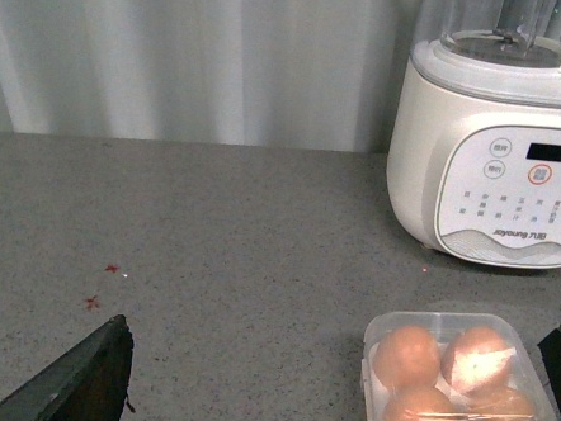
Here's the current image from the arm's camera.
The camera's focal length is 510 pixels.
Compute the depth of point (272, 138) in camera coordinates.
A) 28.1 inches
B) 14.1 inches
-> A)
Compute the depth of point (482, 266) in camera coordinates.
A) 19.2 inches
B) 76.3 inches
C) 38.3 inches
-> A)
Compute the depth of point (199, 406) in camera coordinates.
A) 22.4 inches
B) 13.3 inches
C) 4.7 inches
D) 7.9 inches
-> B)
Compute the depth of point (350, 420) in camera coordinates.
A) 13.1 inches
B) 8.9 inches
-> A)
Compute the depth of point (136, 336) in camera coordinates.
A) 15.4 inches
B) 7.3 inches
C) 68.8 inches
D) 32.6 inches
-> A)
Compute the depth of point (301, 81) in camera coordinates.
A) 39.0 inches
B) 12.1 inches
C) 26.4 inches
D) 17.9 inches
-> C)
